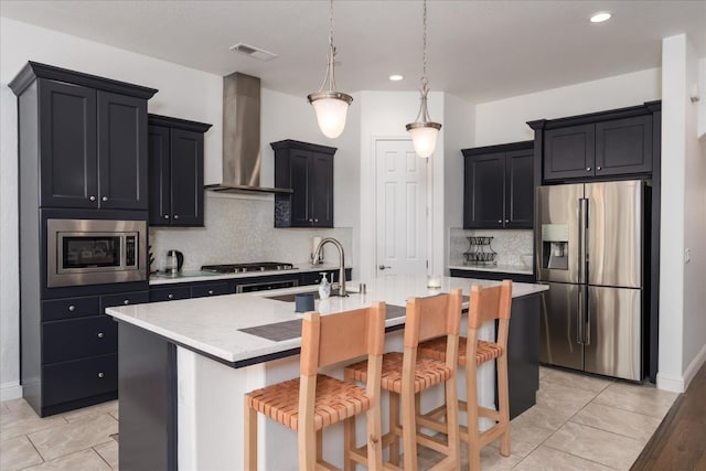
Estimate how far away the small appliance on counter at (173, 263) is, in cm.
453.9
